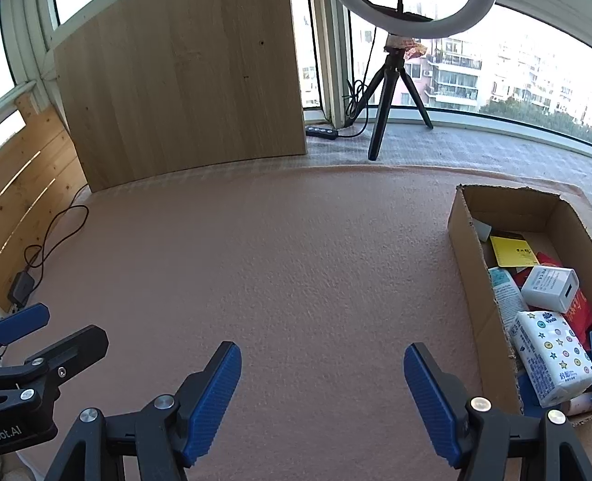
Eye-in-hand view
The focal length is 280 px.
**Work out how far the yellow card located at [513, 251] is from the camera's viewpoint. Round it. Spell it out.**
twenty-four centimetres

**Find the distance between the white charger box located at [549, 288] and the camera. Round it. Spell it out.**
sixteen centimetres

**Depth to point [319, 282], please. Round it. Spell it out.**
twenty-nine centimetres

